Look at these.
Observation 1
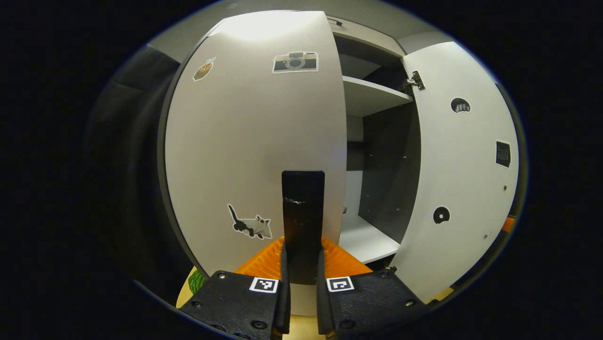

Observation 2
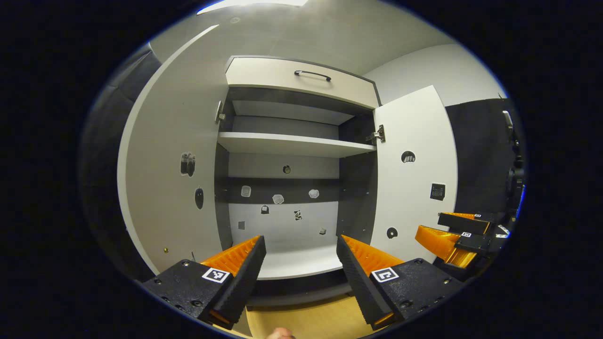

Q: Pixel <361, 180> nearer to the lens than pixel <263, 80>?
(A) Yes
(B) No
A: B
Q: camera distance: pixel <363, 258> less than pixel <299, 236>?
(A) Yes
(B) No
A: A
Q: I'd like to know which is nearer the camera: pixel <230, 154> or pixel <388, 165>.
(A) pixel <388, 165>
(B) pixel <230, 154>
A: A
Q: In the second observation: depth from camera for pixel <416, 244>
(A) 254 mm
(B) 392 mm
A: A
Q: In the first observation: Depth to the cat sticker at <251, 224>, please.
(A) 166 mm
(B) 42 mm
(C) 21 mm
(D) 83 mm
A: A
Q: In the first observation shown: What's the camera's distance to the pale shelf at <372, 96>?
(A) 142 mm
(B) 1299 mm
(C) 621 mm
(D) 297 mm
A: D
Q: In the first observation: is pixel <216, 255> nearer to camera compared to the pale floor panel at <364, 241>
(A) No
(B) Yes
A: B
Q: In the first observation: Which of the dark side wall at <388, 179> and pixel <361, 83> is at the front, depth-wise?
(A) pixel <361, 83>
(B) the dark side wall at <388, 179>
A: A
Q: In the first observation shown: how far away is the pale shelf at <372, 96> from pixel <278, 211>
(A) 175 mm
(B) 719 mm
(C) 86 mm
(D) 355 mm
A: D
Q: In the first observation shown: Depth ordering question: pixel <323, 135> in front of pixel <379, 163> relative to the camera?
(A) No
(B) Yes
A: B
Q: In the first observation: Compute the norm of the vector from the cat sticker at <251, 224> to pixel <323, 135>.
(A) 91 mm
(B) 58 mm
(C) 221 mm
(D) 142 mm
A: D
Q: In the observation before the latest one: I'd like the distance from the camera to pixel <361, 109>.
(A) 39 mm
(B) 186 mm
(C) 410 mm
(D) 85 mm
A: C
